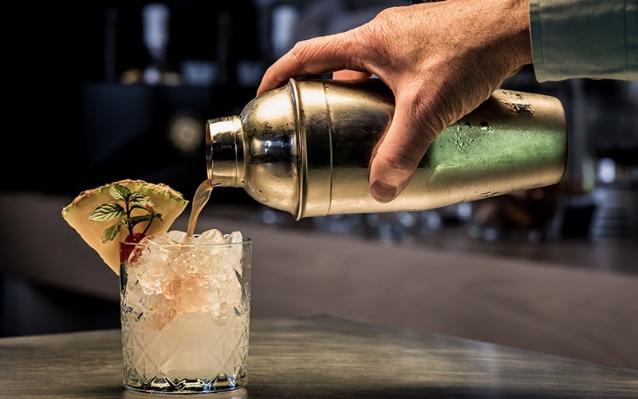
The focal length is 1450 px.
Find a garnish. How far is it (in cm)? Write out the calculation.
Position in the image: (125, 213)
Endpoints: (88, 217), (161, 214)
Apparent span = sqrt((161 - 88)^2 + (217 - 214)^2) = 73 px
Real span: about 4.5 cm
Distance from the camera = focal length * real span / apparent span = 1450 * 4.5 / 73 = 89.4 cm
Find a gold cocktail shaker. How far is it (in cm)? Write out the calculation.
Position in the image: (346, 129)
Endpoints: (209, 152), (566, 148)
Apparent span = sqrt((566 - 209)^2 + (152 - 148)^2) = 357 px
Real span: about 22.0 cm
Distance from the camera = focal length * real span / apparent span = 1450 * 22.0 / 357 = 89.4 cm
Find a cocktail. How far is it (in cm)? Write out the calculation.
Position in the image: (171, 287)
Endpoints: (118, 182), (223, 391)
Apparent span = sqrt((223 - 118)^2 + (391 - 182)^2) = 234 px
Real span: about 14.5 cm
Distance from the camera = focal length * real span / apparent span = 1450 * 14.5 / 234 = 89.9 cm
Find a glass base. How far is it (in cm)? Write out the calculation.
Position in the image: (187, 385)
Endpoints: (124, 386), (246, 383)
Apparent span = sqrt((246 - 124)^2 + (386 - 383)^2) = 122 px
Real span: about 7.5 cm
Distance from the camera = focal length * real span / apparent span = 1450 * 7.5 / 122 = 89.1 cm
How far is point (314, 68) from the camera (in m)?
0.915
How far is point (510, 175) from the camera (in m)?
0.925
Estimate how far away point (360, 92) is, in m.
0.893
